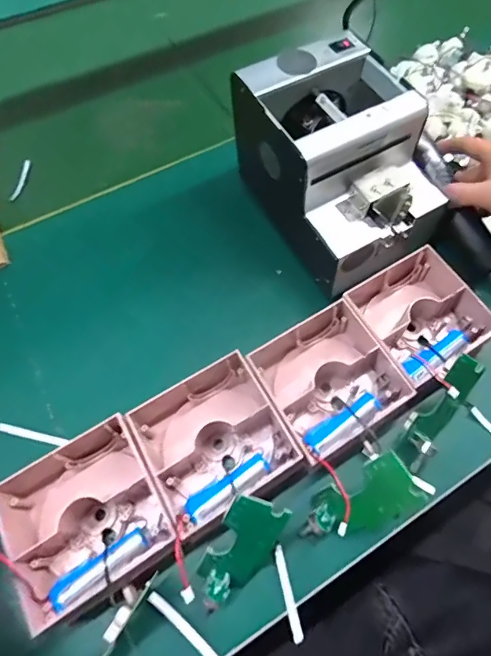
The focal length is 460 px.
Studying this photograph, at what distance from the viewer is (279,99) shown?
0.396 meters

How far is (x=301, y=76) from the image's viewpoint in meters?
0.365

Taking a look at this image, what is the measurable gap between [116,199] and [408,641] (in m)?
0.532

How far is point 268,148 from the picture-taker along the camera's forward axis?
1.264ft

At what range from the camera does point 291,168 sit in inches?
14.27

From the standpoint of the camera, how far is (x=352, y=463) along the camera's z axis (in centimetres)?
38.9

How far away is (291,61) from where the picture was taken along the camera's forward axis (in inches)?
14.72

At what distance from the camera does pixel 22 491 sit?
0.384 metres

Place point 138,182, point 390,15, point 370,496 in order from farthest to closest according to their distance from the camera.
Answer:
point 390,15 → point 138,182 → point 370,496

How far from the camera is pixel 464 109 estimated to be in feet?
1.612

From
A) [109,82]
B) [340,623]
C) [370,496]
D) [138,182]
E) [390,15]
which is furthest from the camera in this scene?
[390,15]

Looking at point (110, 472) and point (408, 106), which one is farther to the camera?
point (110, 472)

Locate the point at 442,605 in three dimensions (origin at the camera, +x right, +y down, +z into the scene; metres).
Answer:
(0.193, 0.263, 0.461)

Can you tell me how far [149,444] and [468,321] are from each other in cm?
30.5

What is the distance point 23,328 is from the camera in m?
0.466

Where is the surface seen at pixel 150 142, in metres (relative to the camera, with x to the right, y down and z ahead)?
(-0.113, -0.229, 0.546)

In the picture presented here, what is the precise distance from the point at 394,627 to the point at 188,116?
57.9cm

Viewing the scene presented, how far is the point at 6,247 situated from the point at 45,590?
32.0 cm

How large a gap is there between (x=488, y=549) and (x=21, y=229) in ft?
1.919

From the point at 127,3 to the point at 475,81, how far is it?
20.25 inches

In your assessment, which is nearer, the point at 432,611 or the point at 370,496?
the point at 370,496

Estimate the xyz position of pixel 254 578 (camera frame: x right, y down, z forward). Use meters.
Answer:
(0.010, 0.184, 0.369)

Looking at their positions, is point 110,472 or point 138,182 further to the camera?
point 138,182
